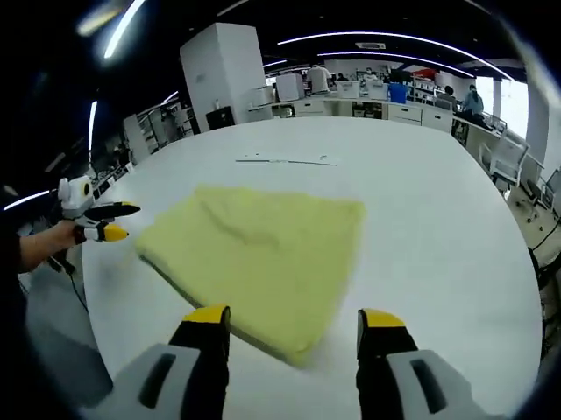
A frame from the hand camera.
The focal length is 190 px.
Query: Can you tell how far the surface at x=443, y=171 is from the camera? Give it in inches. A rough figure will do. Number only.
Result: 12
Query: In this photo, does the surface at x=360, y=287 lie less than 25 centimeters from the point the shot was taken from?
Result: yes
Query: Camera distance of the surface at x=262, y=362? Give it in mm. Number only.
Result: 125
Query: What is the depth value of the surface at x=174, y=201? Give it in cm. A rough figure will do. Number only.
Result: 38
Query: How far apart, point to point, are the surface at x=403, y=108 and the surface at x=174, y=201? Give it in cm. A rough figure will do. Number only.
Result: 220
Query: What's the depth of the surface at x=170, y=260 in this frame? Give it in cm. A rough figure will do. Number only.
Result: 23
